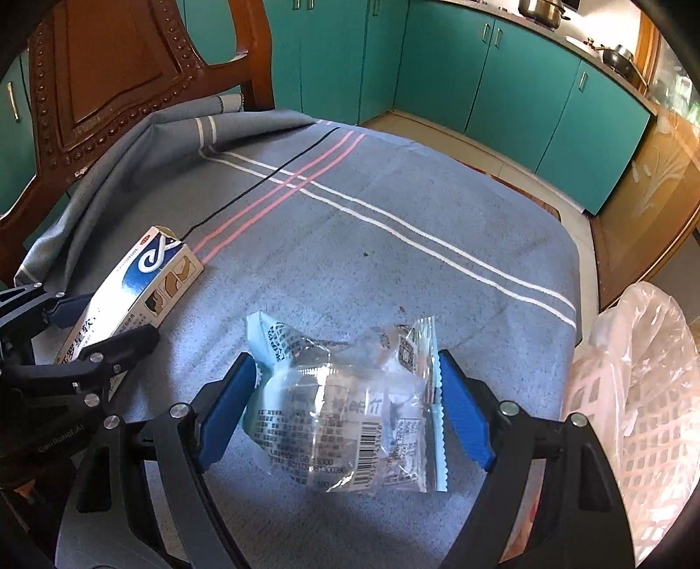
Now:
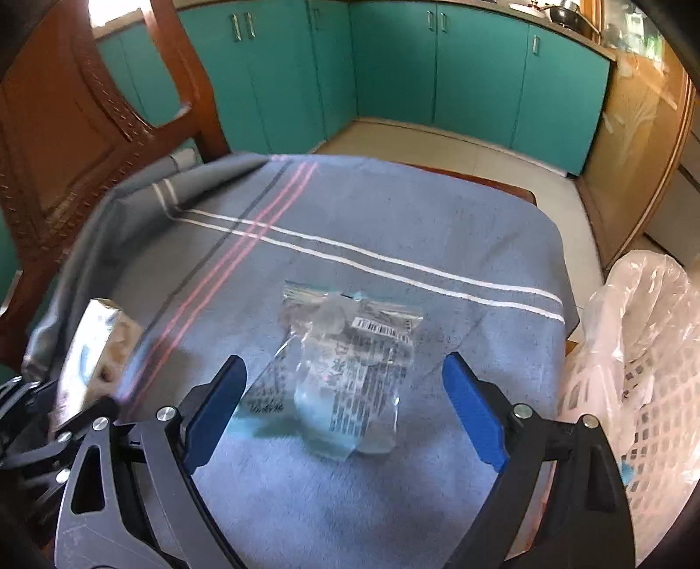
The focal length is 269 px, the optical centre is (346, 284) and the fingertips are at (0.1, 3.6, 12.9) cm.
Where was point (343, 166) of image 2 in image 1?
[391, 143]
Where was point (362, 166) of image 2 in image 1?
[408, 147]
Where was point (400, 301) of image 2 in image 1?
[432, 275]
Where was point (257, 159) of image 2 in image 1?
[303, 119]
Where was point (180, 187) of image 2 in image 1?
[222, 127]
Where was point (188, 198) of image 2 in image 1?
[227, 140]
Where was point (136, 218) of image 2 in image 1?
[169, 147]
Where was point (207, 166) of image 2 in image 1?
[253, 114]
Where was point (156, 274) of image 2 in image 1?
[180, 205]
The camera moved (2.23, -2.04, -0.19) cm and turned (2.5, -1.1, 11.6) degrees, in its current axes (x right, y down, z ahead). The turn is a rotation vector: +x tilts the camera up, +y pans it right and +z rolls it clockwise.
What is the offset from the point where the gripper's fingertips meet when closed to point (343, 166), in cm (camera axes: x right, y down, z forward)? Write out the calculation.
Same point in image 1: (391, 143)
Lens distortion: large, but it has little effect on this depth
Corrected for the turn = (391, 143) rotated by (-2.5, 1.1, -11.6) degrees = (368, 151)
Shift in x = 368 - 343 = 25 px
Pixels from centre = 368 - 346 = 22 px
Depth = (focal length × move right - pixels from centre × move ahead) / shift = (269 × 2.23 - 22 × (-0.19)) / 25 = (599.87 - (-4.18)) / 25 = 604.05 / 25 = 24.2 cm
Right of the camera ≈ -0.2 cm
Down from the camera ≈ -11.3 cm
From the fingertips = (right, down, depth) - fingertips = (-0.2, -11.3, 24.2) - (0.1, 3.6, 12.9) = (-0.3, -14.9, 11.3) cm
Would closing now pinch that exact spot? no
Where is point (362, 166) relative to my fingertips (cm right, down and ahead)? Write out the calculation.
Same point in image 1: (408, 147)
Lens distortion: too large to triangulate
Depth by eye ≈ 24.2 cm
Right of the camera ≈ 1.5 cm
Down from the camera ≈ -11.3 cm
From the fingertips = (right, down, depth) - fingertips = (1.5, -11.3, 24.2) - (0.1, 3.6, 12.9) = (1.4, -14.9, 11.3) cm
Would closing now pinch that exact spot? no
